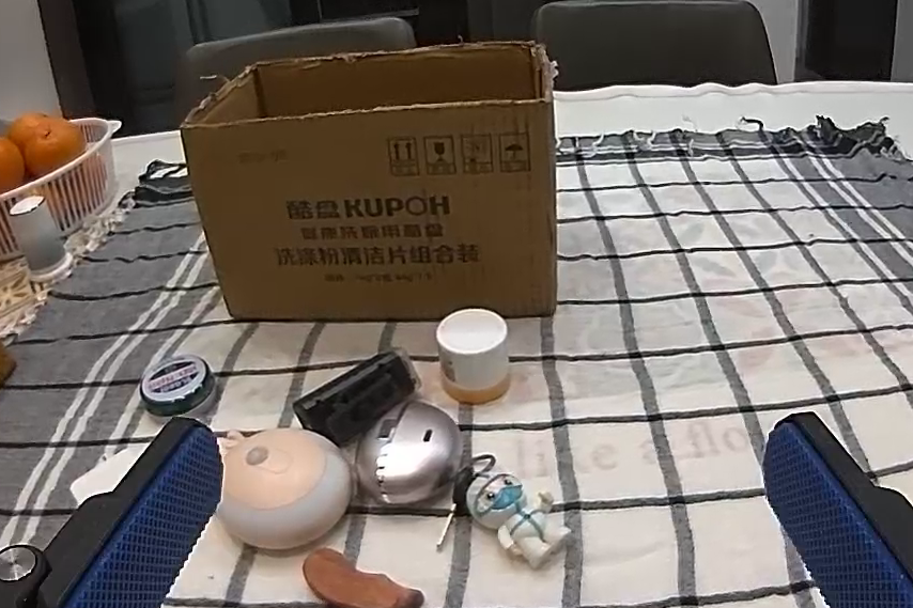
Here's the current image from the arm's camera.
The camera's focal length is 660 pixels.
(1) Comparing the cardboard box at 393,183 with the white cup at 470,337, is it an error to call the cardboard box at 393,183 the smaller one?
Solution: Yes.
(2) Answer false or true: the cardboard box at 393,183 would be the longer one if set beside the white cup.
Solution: True.
